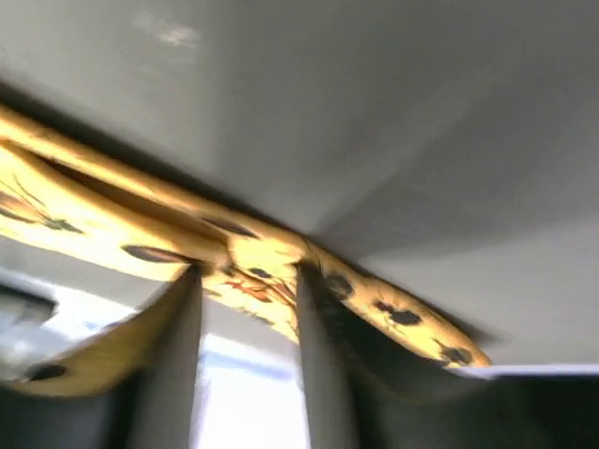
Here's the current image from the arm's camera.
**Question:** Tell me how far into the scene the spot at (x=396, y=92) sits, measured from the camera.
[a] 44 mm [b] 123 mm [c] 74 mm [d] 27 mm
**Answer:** [c]

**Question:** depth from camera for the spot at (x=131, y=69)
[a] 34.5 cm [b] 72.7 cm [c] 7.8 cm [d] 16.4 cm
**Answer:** [c]

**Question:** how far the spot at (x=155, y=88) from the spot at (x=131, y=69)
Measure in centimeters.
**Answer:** 0.5 cm

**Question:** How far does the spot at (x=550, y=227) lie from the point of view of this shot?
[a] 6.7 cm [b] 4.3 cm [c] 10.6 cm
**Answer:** [c]

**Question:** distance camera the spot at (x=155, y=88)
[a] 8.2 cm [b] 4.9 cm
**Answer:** [a]

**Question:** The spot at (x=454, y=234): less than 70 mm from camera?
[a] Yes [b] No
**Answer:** [b]

